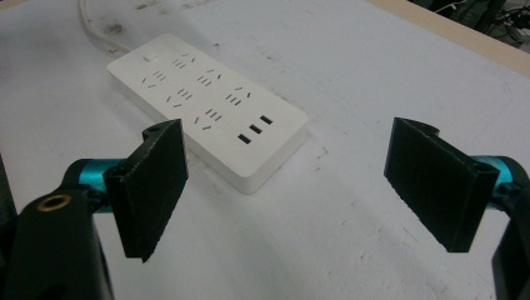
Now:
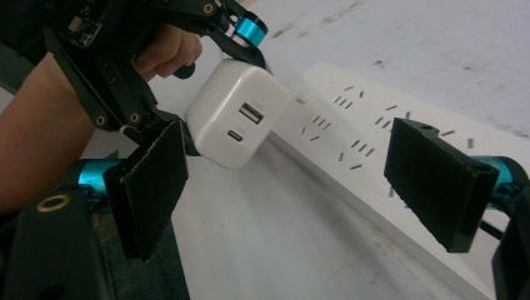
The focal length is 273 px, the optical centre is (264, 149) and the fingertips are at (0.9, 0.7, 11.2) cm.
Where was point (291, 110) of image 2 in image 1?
[138, 65]
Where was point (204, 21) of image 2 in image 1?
out of view
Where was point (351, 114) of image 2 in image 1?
[183, 72]
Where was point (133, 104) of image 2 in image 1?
out of view
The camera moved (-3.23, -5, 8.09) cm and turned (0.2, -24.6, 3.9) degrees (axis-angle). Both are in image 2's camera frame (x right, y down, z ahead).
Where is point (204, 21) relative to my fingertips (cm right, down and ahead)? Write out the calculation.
Same point in image 1: out of view, so can't triangulate
Depth ≈ 14.8 cm
Right of the camera = (x − centre x) × depth ÷ focal length = (204 − 264) × 14.8 ÷ 273 = -3.3 cm
Down from the camera = (y − centre y) × depth ÷ focal length = (21 − 149) × 14.8 ÷ 273 = -6.9 cm
From the fingertips = (right, down, depth) − fingertips = (-3.3, -6.9, 14.8) − (0.9, 0.7, 11.2) = (-4.2, -7.6, 3.6) cm
Between the fingers? no
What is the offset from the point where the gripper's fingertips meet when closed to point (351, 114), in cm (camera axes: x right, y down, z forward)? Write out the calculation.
Same point in image 1: (183, 72)
Lens distortion: small
Without the rotation = (183, 72) rotated by (-0.2, 24.6, -3.9) degrees = (298, 77)
Shift in x = 298 − 351 = -53 px
Pixels from centre = 298 − 264 = 34 px
Depth = (focal length × move right − pixels from centre × move ahead) ÷ shift = (273 × (-3.23) − 34 × 8.09) ÷ (-53) = (-881.79 − 275.06) ÷ (-53) = -1156.85 ÷ (-53) = 21.8 cm
Right of the camera = (x − centre x) × depth ÷ focal length = (351 − 264) × 21.8 ÷ 273 = 6.9 cm
Down from the camera = (y − centre y) × depth ÷ focal length = (114 − 149) × 21.8 ÷ 273 = -2.8 cm
From the fingertips = (right, down, depth) − fingertips = (6.9, -2.8, 21.8) − (0.9, 0.7, 11.2) = (6.0, -3.5, 10.6) cm
Between the fingers? no
